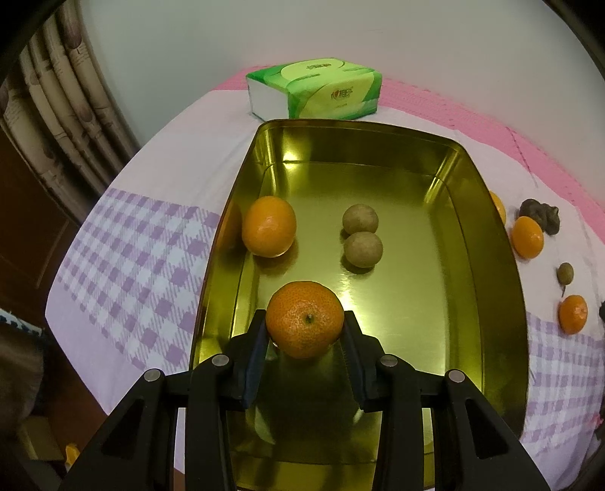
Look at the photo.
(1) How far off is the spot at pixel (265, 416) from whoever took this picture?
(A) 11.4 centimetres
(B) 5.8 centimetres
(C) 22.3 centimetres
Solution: A
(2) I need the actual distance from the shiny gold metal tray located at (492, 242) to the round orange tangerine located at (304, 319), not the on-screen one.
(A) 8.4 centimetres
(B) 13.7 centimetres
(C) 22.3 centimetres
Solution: B
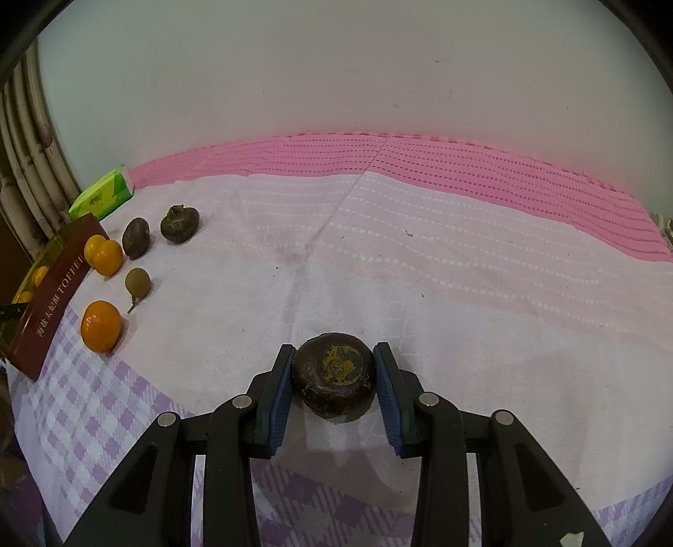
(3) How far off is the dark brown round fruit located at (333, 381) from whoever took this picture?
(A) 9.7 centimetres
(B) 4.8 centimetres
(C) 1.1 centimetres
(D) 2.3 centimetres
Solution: A
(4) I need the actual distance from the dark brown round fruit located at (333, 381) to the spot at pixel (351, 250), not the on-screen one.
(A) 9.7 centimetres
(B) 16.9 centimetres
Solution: A
